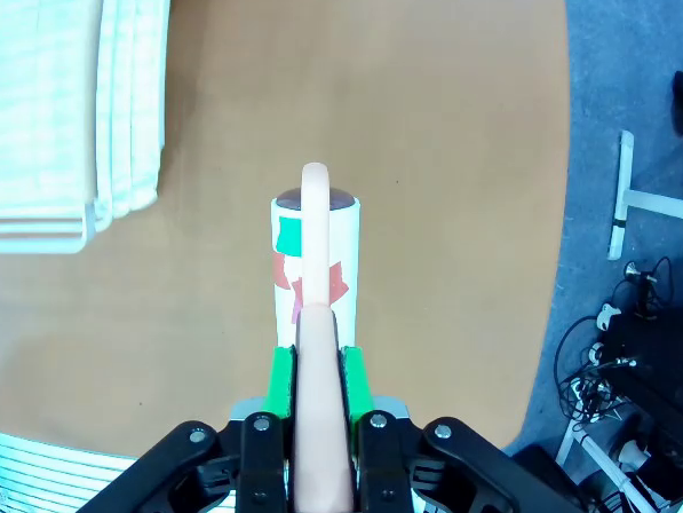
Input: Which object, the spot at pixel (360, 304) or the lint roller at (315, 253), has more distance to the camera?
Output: I think the spot at pixel (360, 304).
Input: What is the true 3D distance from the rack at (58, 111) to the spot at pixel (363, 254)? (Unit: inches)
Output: Just about 12.8 in.
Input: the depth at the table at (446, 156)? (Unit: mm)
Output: Roughly 371 mm from the viewpoint.
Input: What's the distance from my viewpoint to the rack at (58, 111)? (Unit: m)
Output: Its depth is about 0.307 m.
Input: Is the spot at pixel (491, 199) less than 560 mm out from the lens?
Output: Yes
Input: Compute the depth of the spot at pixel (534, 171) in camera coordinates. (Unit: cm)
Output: Estimated at 38.6 cm.
